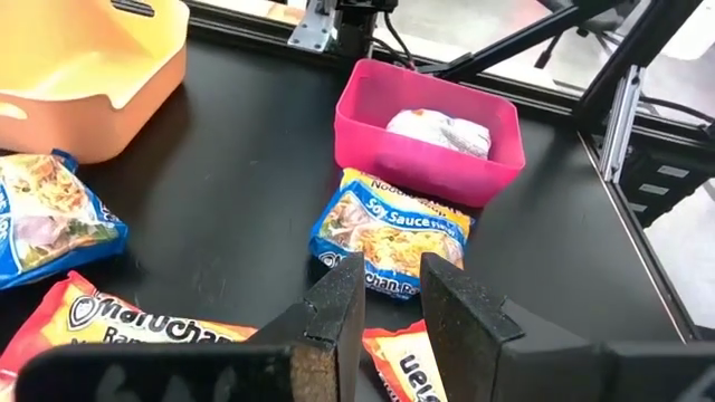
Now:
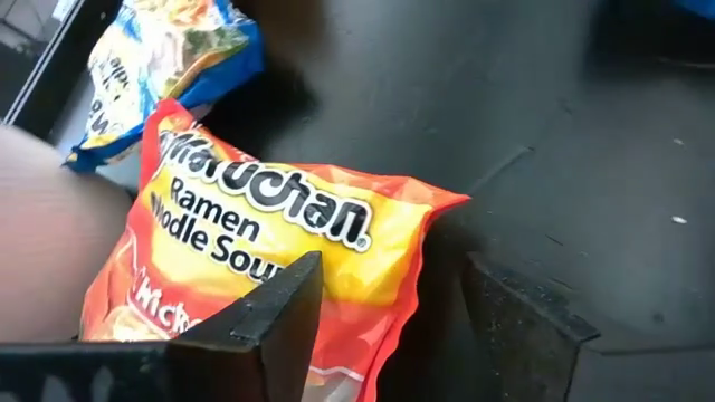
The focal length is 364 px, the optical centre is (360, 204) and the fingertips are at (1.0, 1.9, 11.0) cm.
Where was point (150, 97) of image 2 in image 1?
[10, 256]
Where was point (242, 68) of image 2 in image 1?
[107, 250]
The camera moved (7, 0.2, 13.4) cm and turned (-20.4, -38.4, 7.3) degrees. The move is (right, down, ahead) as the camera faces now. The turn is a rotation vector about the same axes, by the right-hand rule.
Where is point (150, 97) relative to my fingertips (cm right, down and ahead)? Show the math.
In image 1: (10, 256)
Lens distortion: small
Without the rotation = (10, 256) rotated by (20.4, 38.4, -7.3) degrees = (325, 143)
Shift in x = 325 - 150 = 175 px
Pixels from centre = 325 - 360 = -35 px
Depth = (focal length × move right - pixels from centre × move ahead) / shift = (364 × 7 - (-35) × 13.4) / 175 = (2548 - (-469)) / 175 = 3017 / 175 = 17.2 cm
Right of the camera ≈ -10.0 cm
Down from the camera ≈ -5.2 cm
Offset = (right, down, depth) - fingertips = (-10.0, -5.2, 17.2) - (1.0, 1.9, 11.0) = (-11.0, -7.1, 6.2) cm
Between the fingers? no
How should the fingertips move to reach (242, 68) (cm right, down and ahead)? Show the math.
In image 1: (107, 250)
Lens distortion: small
Without the rotation = (107, 250) rotated by (20.4, 38.4, -7.3) degrees = (382, 130)
Shift in x = 382 - 242 = 140 px
Pixels from centre = 382 - 360 = 22 px
Depth = (focal length × move right - pixels from centre × move ahead) / shift = (364 × 7 - 22 × 13.4) / 140 = (2548 - 294.8) / 140 = 2253.2 / 140 = 16.1 cm
Right of the camera = (x - centre x) × depth / focal length = (242 - 360) × 16.1 / 364 = -5.2 cm
Down from the camera = (y - centre y) × depth / focal length = (68 - 204) × 16.1 / 364 = -6.0 cm
Offset = (right, down, depth) - fingertips = (-5.2, -6.0, 16.1) - (1.0, 1.9, 11.0) = (-6.2, -7.9, 5.1) cm
Between the fingers? no
